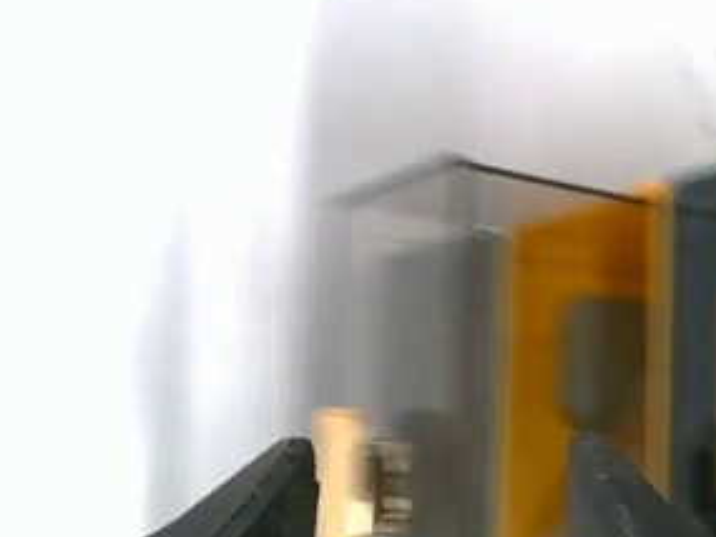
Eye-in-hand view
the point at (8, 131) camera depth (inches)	13.1
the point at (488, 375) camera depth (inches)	12.2
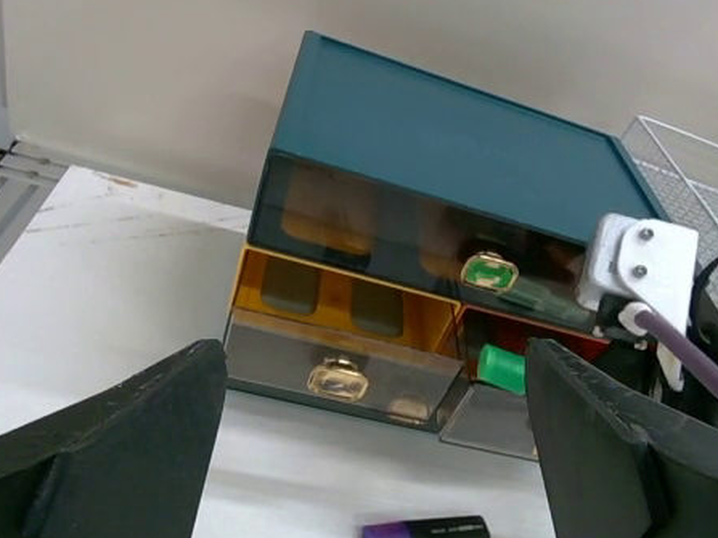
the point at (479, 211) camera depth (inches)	16.3
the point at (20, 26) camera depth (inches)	25.7
